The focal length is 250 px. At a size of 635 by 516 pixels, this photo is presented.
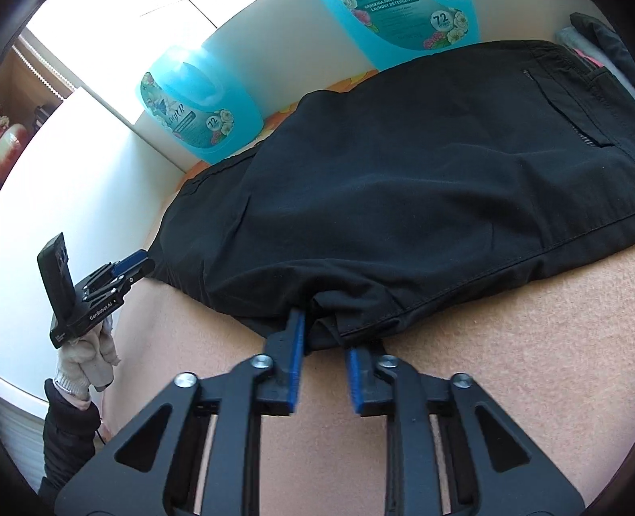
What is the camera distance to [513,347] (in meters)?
0.085

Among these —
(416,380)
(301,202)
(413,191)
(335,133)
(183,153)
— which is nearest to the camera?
(416,380)

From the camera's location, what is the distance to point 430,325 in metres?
0.114

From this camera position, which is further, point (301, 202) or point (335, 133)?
point (335, 133)

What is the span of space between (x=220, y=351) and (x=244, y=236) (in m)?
0.097

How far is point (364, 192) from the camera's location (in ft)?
0.444

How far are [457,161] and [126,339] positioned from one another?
499 mm

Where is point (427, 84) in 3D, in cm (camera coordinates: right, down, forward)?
(10.6, -16.8, 17.6)

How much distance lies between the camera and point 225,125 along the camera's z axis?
1.154 feet

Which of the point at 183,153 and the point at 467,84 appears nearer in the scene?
the point at 467,84

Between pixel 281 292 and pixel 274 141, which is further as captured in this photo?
pixel 274 141

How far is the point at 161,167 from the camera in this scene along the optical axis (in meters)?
0.474

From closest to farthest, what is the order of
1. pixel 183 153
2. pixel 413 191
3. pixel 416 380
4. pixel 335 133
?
pixel 416 380 < pixel 413 191 < pixel 335 133 < pixel 183 153

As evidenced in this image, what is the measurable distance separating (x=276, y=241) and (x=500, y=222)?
13.1 cm

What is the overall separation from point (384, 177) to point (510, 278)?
3.63 inches

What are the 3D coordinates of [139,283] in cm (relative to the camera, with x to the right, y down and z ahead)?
(-32.1, 4.6, 35.8)

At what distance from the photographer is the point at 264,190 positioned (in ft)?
0.600

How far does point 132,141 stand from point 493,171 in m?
0.645

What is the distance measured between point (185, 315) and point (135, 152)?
452 millimetres

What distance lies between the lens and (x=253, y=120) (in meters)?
0.362

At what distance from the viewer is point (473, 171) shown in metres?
0.118

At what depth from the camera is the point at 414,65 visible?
0.193 metres

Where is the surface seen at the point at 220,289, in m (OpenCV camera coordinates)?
(-0.063, 0.021, 0.151)
